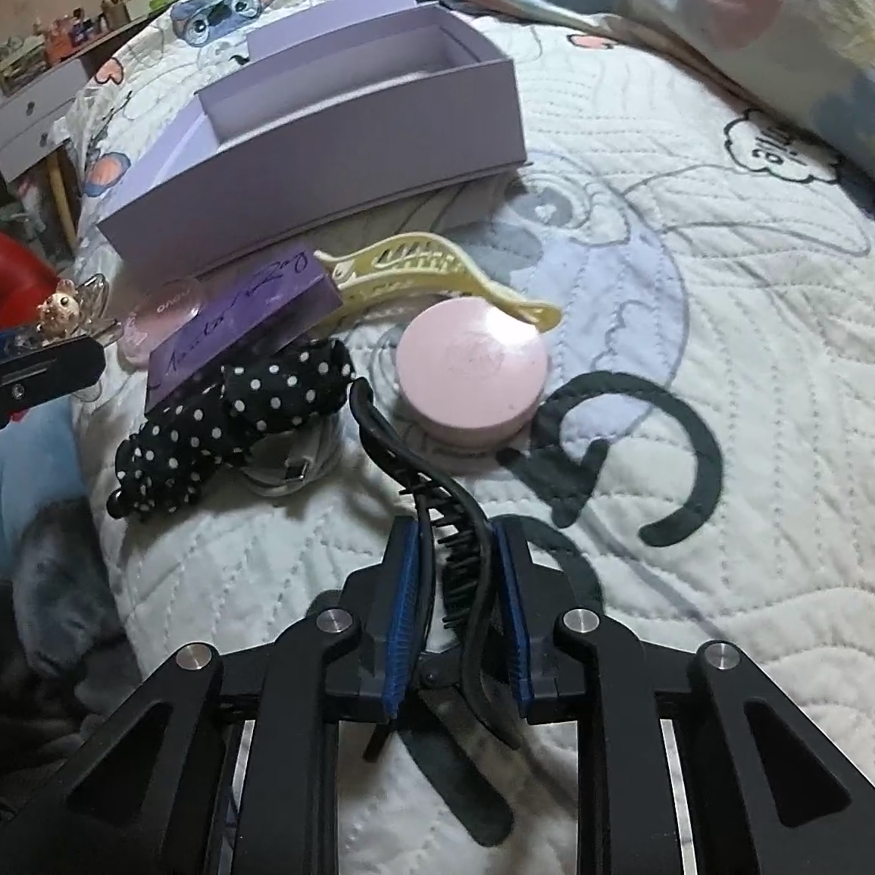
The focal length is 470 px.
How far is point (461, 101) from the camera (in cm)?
17.5
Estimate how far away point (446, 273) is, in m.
0.172
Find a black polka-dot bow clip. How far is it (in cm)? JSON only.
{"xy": [186, 439], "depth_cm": 13.1}
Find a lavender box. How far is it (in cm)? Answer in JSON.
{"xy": [367, 97], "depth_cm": 16.5}
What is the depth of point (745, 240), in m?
0.187
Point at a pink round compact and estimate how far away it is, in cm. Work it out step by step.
Location: (473, 367)
Opposite edges: (401, 337), (535, 408)
Span in the image = √((535 − 401)² + (408 − 337)²) = 152 px
True span ≈ 5.0 cm
Distance from the camera = focal length × true span ÷ span in the image = 470 × 5.0 ÷ 152 = 15.5 cm
